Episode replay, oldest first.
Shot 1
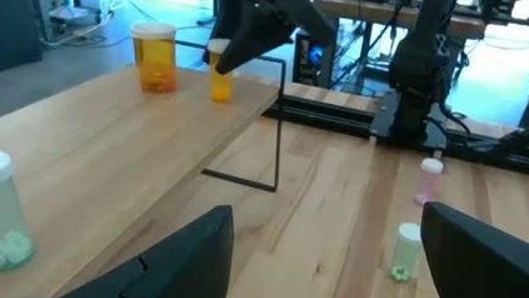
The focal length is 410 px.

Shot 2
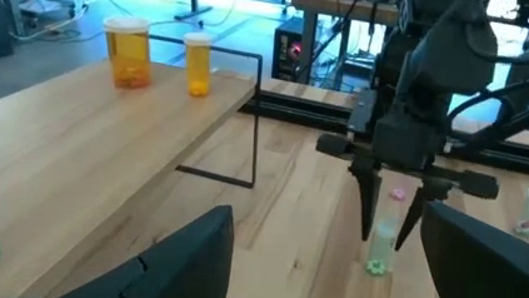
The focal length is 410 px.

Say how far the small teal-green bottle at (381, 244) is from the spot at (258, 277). 13.8 centimeters
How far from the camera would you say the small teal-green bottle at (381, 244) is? 43.3 centimeters
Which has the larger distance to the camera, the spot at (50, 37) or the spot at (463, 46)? the spot at (50, 37)
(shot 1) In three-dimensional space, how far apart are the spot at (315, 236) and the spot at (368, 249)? 6.3 centimeters
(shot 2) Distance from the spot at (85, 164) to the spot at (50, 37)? 375.4 centimeters
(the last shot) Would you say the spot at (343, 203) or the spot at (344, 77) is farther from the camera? the spot at (344, 77)
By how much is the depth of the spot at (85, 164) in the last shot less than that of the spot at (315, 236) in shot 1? 16.5 centimeters
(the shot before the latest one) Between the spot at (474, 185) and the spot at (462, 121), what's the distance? 22.2 centimeters
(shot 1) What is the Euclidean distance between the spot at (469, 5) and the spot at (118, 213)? 214.5 centimeters
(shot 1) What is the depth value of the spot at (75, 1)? 400.8 centimeters
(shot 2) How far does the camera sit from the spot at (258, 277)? 41.9 centimeters
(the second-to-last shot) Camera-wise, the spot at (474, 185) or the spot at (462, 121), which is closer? the spot at (474, 185)
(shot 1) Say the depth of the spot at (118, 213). 27.3 centimeters
